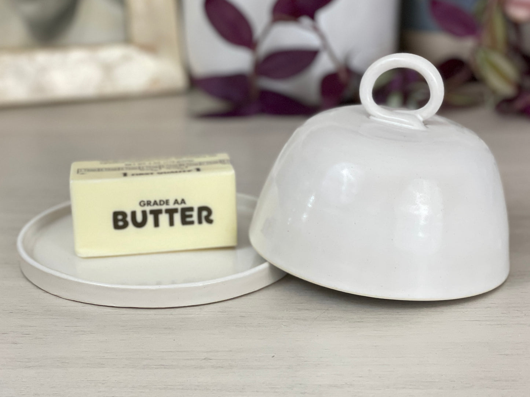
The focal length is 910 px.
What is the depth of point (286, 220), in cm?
42.8
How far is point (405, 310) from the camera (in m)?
0.421
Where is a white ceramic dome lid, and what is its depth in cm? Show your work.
Location: (387, 201)
Edges: (264, 185), (506, 216)
Span in pixels = √((506 - 264)² + (216 - 185)²) = 244 px
Real span ≈ 11.1 cm
Depth = focal length · real span / span in pixels = 910 · 11.1 / 244 = 41.4 cm
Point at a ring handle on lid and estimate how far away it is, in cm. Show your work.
Location: (402, 114)
Edges: (360, 85), (443, 95)
Span in pixels = √((443 - 360)² + (95 - 85)²) = 84 px
Real span ≈ 3.9 cm
Depth = focal length · real span / span in pixels = 910 · 3.9 / 84 = 42.2 cm
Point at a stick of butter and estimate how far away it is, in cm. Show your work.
Location: (152, 205)
Edges: (71, 210), (235, 200)
Span in pixels = √((235 - 71)² + (210 - 200)²) = 164 px
Real span ≈ 8.3 cm
Depth = focal length · real span / span in pixels = 910 · 8.3 / 164 = 46.1 cm
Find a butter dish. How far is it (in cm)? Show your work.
Location: (142, 270)
Edges: (21, 261), (284, 274)
Span in pixels = √((284 - 21)² + (274 - 261)²) = 263 px
Real span ≈ 12.9 cm
Depth = focal length · real span / span in pixels = 910 · 12.9 / 263 = 44.6 cm
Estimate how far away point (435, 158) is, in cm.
40.9
